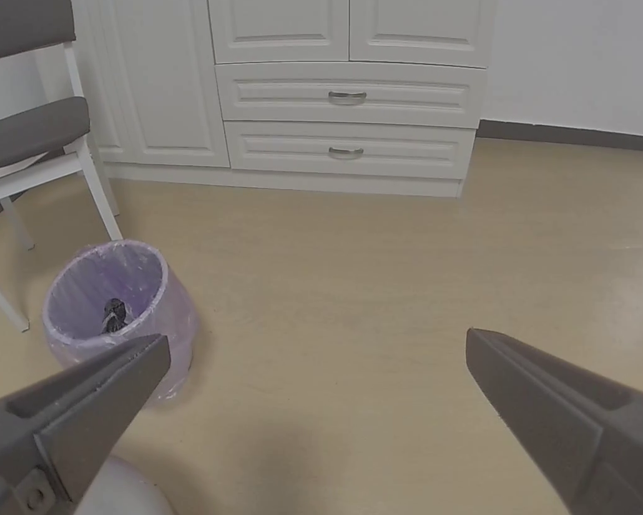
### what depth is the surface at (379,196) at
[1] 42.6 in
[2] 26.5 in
[1] 42.6 in

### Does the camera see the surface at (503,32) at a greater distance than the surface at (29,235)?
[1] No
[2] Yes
[2] Yes

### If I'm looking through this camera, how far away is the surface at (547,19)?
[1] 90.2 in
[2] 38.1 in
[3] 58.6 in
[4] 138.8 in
[2] 38.1 in

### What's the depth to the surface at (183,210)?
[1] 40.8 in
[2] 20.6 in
[1] 40.8 in

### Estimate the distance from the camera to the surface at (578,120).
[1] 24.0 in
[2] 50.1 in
[2] 50.1 in

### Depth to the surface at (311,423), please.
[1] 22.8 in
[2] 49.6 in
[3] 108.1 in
[1] 22.8 in

